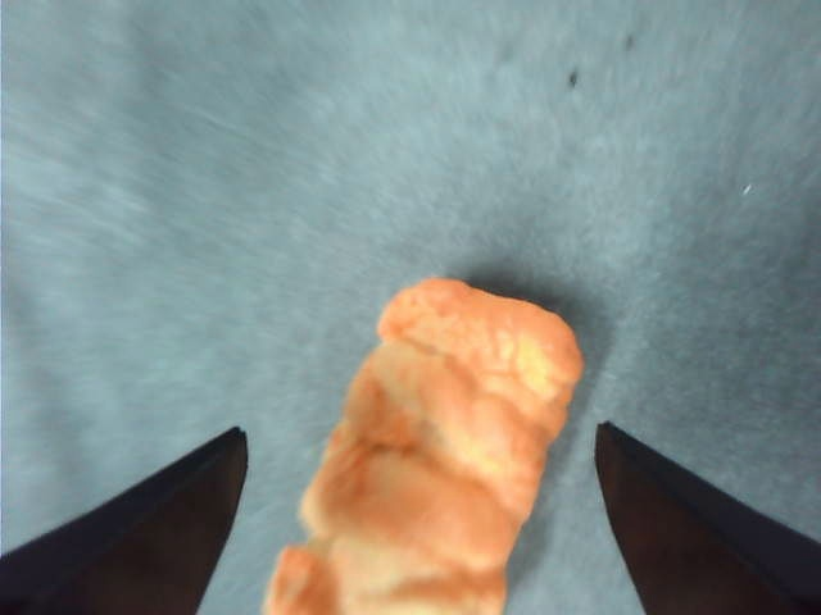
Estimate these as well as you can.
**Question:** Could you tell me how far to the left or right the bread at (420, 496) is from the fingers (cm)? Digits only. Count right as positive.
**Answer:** -0.1

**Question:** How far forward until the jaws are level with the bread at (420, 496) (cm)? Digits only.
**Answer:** 0.9

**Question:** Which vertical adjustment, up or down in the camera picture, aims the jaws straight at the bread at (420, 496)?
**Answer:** down

